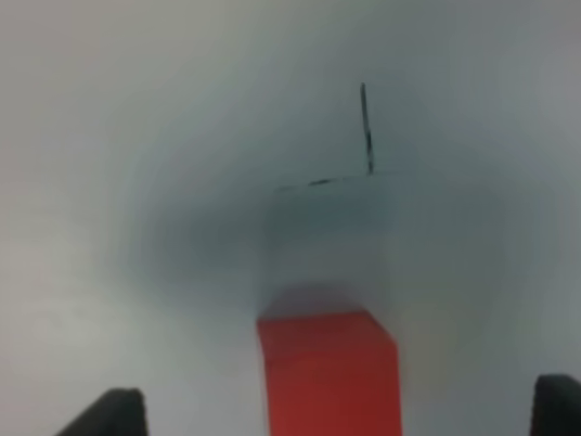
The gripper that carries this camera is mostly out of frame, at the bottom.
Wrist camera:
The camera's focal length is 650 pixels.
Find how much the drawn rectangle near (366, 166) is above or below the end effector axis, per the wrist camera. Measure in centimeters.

Offset is 1.5 centimeters up.

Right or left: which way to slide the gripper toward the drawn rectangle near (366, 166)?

I'm going with right.

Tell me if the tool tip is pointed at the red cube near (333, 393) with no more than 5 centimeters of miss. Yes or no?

yes

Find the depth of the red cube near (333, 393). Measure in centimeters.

Roughly 19.5 centimeters from the viewpoint.

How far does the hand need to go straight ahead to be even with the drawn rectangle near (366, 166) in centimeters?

That'd be 12.1 centimeters.

